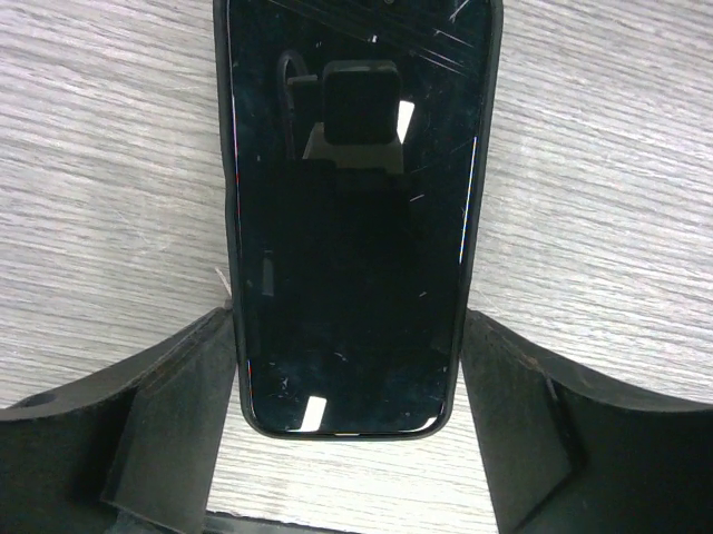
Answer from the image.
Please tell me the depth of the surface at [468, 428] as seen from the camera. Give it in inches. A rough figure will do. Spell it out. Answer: Seven inches.
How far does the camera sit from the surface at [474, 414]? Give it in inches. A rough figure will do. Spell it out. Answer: Six inches.
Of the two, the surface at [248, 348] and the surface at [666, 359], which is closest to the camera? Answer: The surface at [248, 348].
